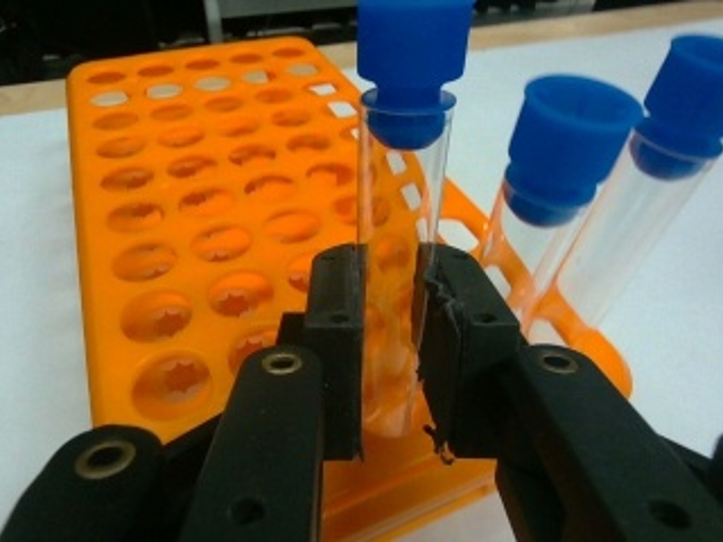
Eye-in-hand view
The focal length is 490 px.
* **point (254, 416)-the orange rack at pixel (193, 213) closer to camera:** Point (254, 416)
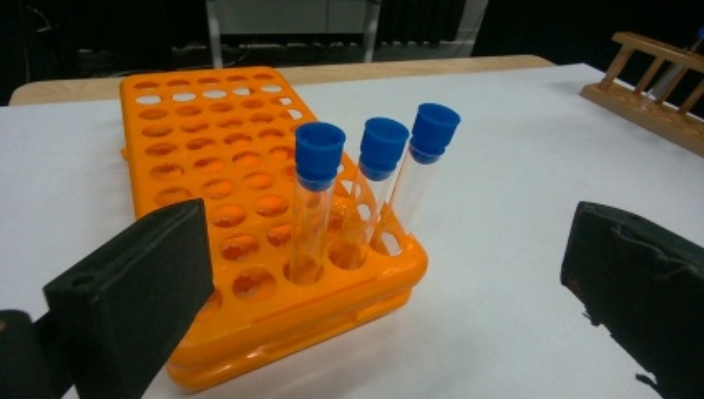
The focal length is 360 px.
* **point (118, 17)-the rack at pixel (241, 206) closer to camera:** The rack at pixel (241, 206)
